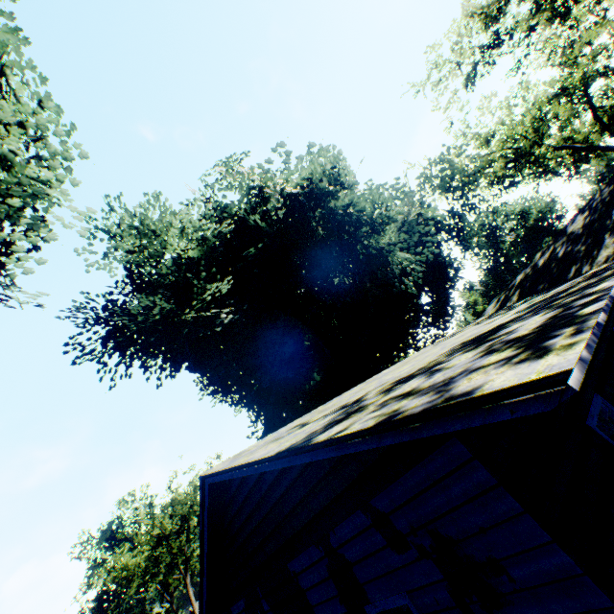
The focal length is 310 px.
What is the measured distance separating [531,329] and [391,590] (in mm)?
3562

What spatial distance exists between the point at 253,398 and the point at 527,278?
65.8 ft

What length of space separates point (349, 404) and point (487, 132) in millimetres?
31000

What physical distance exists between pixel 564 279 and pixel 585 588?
11.1 meters

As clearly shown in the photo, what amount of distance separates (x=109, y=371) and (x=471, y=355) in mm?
18500

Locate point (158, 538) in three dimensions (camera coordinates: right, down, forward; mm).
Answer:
(-17804, 27829, 36875)

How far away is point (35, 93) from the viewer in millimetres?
9328

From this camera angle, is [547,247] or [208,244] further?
[208,244]

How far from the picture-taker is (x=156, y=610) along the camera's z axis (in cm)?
7381

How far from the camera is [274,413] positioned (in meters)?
26.6

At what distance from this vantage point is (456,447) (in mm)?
2809

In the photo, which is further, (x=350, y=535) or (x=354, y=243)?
(x=354, y=243)

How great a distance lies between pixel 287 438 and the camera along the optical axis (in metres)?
5.04

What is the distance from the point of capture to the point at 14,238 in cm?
719

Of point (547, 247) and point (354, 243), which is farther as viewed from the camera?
point (354, 243)

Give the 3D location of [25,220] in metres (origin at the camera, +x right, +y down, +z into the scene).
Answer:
(-6.53, -2.01, 7.12)

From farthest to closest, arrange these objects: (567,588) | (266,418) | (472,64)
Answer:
(266,418) > (472,64) > (567,588)

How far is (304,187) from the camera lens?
58.1ft

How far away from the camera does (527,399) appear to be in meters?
1.86

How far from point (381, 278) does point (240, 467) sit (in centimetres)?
2150

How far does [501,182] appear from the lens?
112 feet

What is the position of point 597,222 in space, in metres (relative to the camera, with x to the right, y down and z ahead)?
(10.35, -3.03, 10.95)

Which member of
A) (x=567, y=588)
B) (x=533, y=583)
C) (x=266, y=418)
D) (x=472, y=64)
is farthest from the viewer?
(x=266, y=418)
